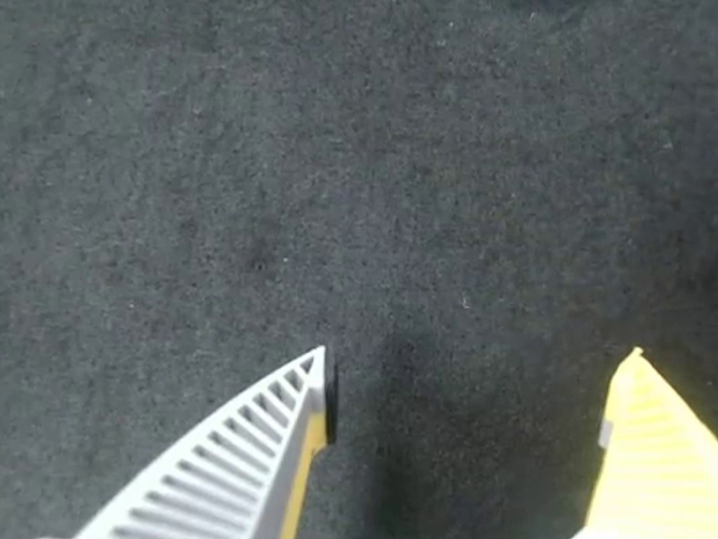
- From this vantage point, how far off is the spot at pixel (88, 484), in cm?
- 14.6 centimeters
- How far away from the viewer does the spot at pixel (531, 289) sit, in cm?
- 15.6 centimeters
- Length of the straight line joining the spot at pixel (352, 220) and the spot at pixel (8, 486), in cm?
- 10.4 centimeters
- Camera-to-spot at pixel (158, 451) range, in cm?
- 14.8 centimeters
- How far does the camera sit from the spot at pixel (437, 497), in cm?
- 14.4 centimeters
